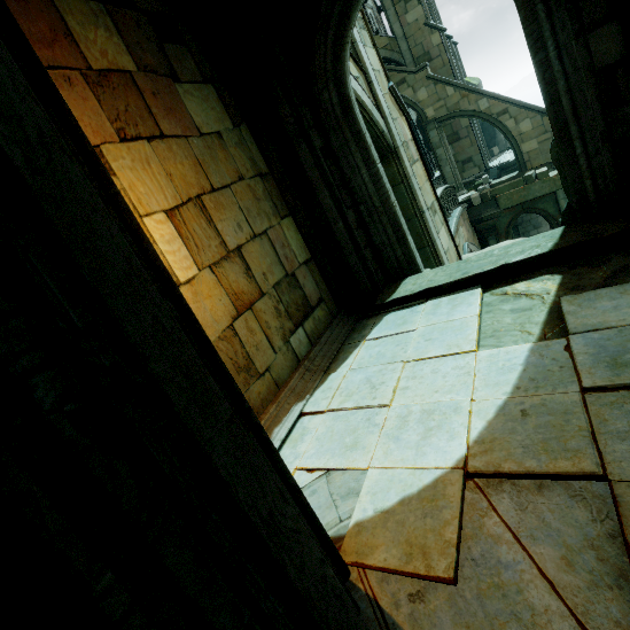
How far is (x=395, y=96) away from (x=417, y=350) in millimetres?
8892

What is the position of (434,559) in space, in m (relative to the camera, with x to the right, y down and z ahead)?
(0.72, 1.48, 2.33)

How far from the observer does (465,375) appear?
12.4 ft

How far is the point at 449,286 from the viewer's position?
5603mm

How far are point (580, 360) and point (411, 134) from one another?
32.5ft

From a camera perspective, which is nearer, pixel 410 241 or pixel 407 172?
pixel 410 241

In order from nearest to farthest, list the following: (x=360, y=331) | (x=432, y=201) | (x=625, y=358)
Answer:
(x=625, y=358)
(x=360, y=331)
(x=432, y=201)

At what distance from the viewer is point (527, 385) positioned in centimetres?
326

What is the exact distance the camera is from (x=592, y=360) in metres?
3.14

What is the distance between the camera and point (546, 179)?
1784 cm

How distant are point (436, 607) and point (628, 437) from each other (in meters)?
1.61

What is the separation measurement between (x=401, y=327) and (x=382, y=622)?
3.65 meters

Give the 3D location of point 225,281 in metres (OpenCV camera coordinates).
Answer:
(-1.09, -0.41, 4.35)

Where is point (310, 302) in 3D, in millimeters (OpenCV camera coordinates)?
(-86, -207, 5777)

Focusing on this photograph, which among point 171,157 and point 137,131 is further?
point 171,157

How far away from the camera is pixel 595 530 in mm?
2130

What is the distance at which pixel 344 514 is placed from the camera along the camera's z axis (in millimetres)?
2936

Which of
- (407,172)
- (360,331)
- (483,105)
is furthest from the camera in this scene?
(483,105)

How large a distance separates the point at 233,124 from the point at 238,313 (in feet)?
9.43

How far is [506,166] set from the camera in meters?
25.3

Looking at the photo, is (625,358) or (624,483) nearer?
(624,483)

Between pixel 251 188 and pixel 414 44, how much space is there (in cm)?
2560

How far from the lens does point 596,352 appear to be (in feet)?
10.5
